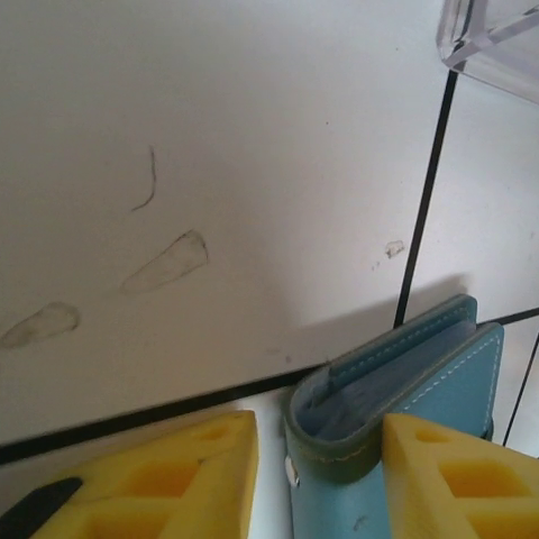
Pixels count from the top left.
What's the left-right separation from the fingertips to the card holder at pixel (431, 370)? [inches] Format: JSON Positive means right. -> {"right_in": 1.1}
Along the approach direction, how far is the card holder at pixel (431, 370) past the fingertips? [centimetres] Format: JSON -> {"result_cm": 1.8}
